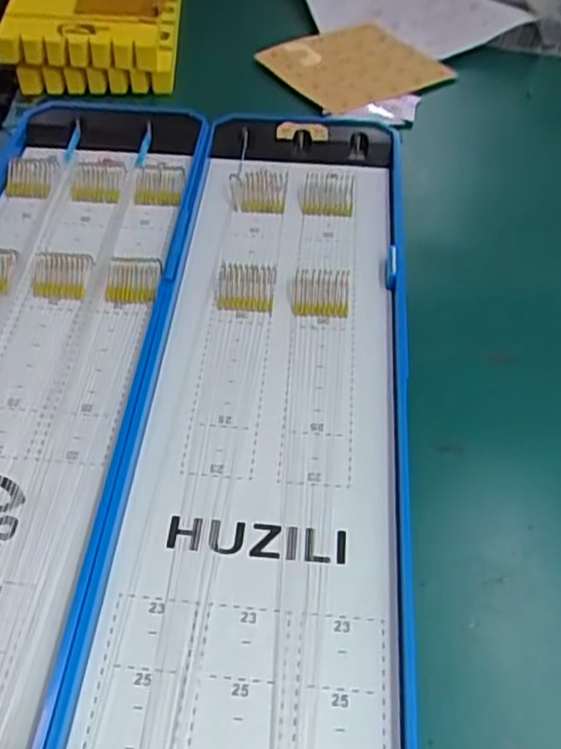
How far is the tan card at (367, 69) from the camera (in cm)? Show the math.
Opposite edges: (255, 55), (454, 77)
Real span ≈ 10.7 cm
Apparent span = sqrt((454 - 255)^2 + (77 - 55)^2) = 200 px
Focal length ≈ 690 px
Distance = focal length * real span / apparent span = 690 * 10.7 / 200 = 36.9 cm
